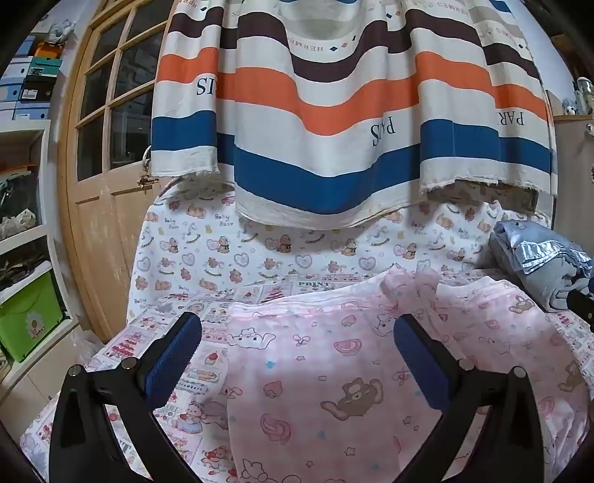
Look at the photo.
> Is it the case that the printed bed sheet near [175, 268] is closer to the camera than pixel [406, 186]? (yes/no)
No
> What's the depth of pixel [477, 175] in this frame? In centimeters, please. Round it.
31 centimeters from the camera.
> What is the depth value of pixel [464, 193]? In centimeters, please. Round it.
I'd estimate 48 centimeters.
